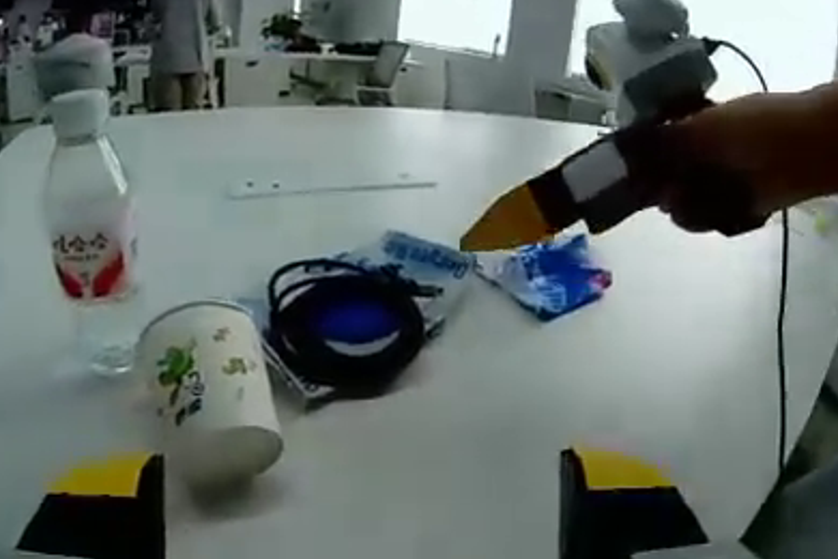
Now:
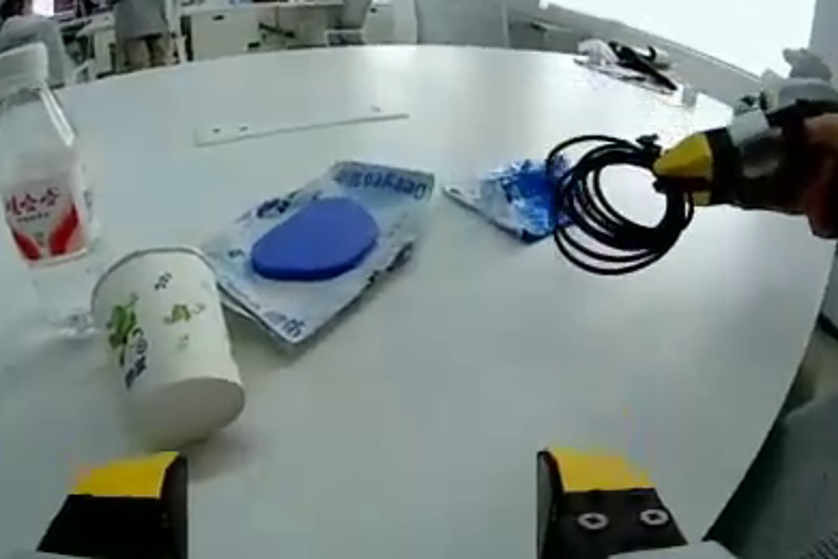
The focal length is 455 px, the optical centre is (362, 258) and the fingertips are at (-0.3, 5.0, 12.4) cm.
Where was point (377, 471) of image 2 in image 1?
[404, 525]
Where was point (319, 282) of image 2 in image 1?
[353, 346]
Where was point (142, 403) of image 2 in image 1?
[194, 442]
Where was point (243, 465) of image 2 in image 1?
[278, 509]
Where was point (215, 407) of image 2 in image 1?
[257, 454]
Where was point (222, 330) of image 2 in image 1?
[266, 383]
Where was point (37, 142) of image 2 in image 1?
[91, 187]
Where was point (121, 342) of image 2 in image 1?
[174, 381]
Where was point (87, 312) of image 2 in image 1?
[124, 351]
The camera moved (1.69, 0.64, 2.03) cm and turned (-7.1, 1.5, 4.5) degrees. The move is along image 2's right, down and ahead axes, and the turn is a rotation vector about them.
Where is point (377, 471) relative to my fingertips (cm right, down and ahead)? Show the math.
Match in image 1: (404, 525)
Lens distortion: too large to triangulate
Estimated depth ≈ 19.4 cm
Right of the camera ≈ 0.7 cm
Down from the camera ≈ 9.9 cm
From the fingertips = (right, down, depth) - fingertips = (0.7, 9.9, 19.4) - (-0.3, 5.0, 12.4) = (1.0, 4.9, 7.0) cm
Would the fingertips close on that exact spot? no
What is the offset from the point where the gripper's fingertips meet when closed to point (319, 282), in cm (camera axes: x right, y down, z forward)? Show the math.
Match in image 1: (353, 346)
Lens distortion: small
Corrected for the turn = (353, 346) rotated by (7.1, -1.5, -4.5) degrees = (346, 290)
Disparity in x = 346 - 319 = 27 px
Pixels from centre = 346 - 362 = -16 px
Depth = (focal length × move right - pixels from centre × move ahead) / disparity = (455 × 1.69 - (-16) × 2.03) / 27 = (768.95 - (-32.48)) / 27 = 801.43 / 27 = 29.7 cm
Right of the camera = (x - centre x) × depth / focal length = (319 - 362) × 29.7 / 455 = -2.8 cm
Down from the camera = (y - centre y) × depth / focal length = (282 - 258) × 29.7 / 455 = 1.6 cm
From the fingertips = (right, down, depth) - fingertips = (-2.8, 1.6, 29.7) - (-0.3, 5.0, 12.4) = (-2.5, -3.4, 17.3) cm
Would the fingertips close on that exact spot? no
